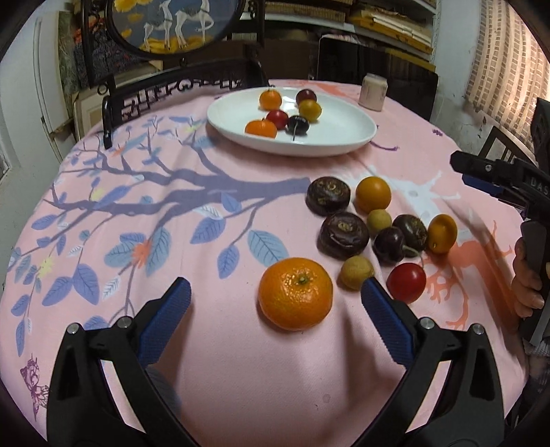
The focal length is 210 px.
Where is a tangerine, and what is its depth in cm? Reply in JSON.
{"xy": [295, 293], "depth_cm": 10.8}
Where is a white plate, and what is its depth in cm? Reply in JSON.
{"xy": [240, 113], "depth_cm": 32.6}
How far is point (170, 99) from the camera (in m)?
0.377
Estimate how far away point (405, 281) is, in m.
0.121
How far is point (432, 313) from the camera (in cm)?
12.3
